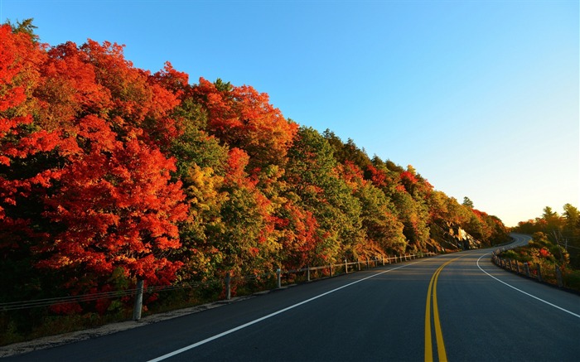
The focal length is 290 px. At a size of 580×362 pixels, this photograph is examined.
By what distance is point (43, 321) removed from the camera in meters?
12.8

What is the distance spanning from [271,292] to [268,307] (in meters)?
5.55

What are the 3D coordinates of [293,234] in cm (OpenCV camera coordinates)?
(29, 425, 2328)

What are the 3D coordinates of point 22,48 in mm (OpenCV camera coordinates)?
(-16316, -8095, 18000)

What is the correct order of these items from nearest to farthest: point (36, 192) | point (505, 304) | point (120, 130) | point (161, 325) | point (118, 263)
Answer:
point (161, 325) < point (505, 304) < point (118, 263) < point (36, 192) < point (120, 130)

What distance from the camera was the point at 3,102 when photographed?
1251 centimetres

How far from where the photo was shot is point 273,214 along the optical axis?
23.4m

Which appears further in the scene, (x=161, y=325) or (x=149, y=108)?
(x=149, y=108)

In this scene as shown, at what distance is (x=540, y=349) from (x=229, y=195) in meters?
14.9

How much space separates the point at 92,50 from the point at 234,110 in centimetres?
1389

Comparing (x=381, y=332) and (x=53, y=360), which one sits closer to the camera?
(x=53, y=360)

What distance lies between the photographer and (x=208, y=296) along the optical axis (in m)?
17.7

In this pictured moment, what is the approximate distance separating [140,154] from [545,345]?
46.5 feet

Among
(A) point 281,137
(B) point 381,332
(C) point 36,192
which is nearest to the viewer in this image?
(B) point 381,332

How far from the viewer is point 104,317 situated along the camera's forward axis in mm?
9758

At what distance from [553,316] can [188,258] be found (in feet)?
50.8

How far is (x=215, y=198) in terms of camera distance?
55.1 ft

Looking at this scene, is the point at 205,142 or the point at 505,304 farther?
the point at 205,142

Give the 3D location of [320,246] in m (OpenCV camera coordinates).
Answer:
(2.69, 5.81, 26.19)

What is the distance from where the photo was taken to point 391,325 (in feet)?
24.1

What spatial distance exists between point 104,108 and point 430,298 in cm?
2307

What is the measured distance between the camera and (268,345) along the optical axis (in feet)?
19.1

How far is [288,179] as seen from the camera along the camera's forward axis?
28.9 metres
